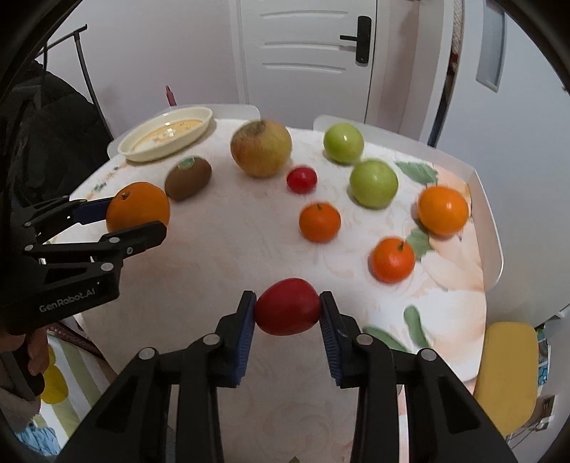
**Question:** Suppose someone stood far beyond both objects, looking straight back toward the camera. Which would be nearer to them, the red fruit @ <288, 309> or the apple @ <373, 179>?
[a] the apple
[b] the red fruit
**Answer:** [a]

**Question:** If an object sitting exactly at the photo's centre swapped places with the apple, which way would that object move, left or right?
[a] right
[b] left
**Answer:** [a]

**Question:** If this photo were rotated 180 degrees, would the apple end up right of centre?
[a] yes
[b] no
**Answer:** [b]

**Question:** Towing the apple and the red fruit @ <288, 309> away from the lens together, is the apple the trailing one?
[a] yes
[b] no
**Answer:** [b]

